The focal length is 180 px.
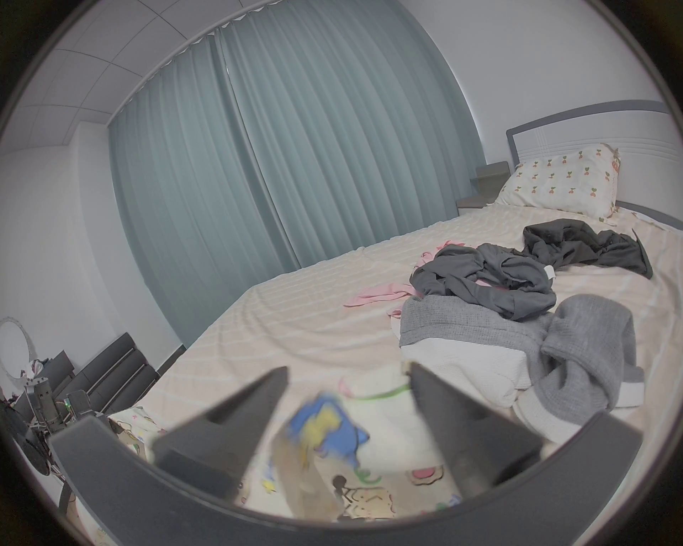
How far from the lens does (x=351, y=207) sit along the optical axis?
47.77 inches

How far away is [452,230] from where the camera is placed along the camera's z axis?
72.8 centimetres

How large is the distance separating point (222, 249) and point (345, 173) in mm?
1085

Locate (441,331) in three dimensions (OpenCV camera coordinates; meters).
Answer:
(0.126, 0.072, 0.206)

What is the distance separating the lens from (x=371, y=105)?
978 millimetres

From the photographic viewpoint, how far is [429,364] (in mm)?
193

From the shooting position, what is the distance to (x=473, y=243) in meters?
0.53

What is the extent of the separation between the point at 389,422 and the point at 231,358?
43.0cm

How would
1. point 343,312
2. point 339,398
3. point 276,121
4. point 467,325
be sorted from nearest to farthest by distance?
point 467,325 → point 339,398 → point 343,312 → point 276,121

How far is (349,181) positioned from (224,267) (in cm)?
116.4

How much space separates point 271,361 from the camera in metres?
0.36

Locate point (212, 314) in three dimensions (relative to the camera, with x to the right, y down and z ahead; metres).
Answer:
(-1.190, 0.382, 1.473)

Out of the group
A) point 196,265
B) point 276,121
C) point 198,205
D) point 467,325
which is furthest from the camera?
point 196,265

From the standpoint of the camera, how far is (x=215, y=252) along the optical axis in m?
1.29

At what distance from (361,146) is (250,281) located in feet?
4.22

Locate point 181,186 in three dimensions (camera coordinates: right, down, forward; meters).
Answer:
(-1.285, -0.700, 1.099)

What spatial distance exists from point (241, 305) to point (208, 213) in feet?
2.88

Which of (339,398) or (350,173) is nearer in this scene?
(339,398)

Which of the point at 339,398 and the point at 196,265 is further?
the point at 196,265

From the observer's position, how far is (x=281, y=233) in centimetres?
124.4

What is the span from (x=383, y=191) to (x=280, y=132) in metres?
0.82

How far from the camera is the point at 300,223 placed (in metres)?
1.24

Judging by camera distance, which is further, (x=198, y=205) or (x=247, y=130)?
(x=198, y=205)
